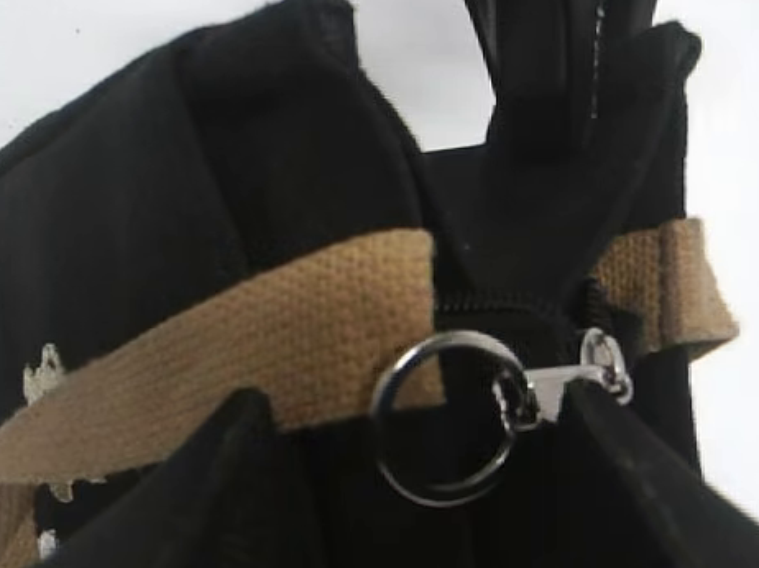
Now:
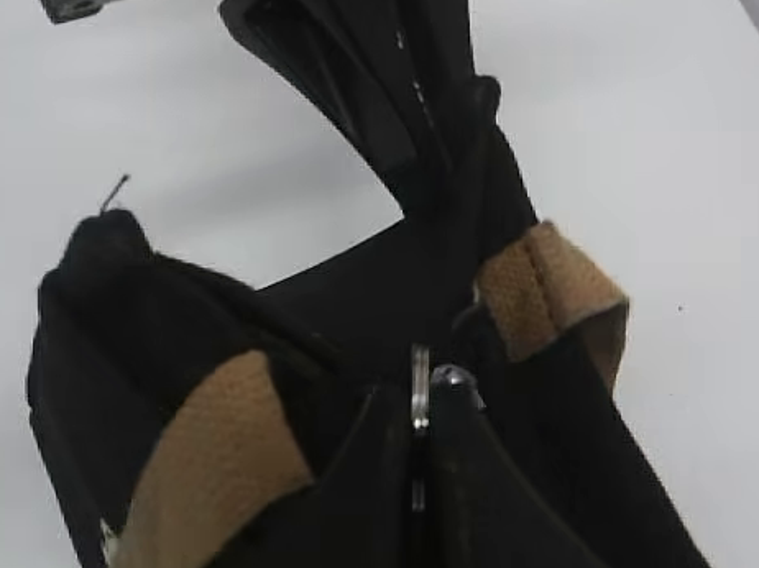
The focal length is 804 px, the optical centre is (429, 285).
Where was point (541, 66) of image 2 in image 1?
hidden
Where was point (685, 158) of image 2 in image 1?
[703, 206]
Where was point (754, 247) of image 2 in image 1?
[732, 316]
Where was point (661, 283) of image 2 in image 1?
hidden
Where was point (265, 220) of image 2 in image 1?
hidden
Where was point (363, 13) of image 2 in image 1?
out of view
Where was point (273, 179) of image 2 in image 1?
hidden
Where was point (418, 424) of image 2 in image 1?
on the gripper
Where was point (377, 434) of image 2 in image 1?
on the gripper
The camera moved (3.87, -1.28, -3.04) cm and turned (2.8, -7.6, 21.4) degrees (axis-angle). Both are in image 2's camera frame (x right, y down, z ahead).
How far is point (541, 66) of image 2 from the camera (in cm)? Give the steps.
In image 1: hidden, so can't triangulate
Depth by eye ≈ 42.7 cm
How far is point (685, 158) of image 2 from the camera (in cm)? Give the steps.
In image 1: (703, 206)
Lens distortion: small
Without the rotation = (703, 206) rotated by (-2.8, 7.6, -21.4) degrees = (780, 123)
Disparity in x = 780 − 685 = 95 px
Pixels from centre = 780 − 429 = 351 px
Depth = (focal length × move right − pixels from centre × move ahead) / disparity = (804 × 3.87 − 351 × (-3.04)) / 95 = (3111.48 − (-1067.04)) / 95 = 4178.52 / 95 = 44.0 cm
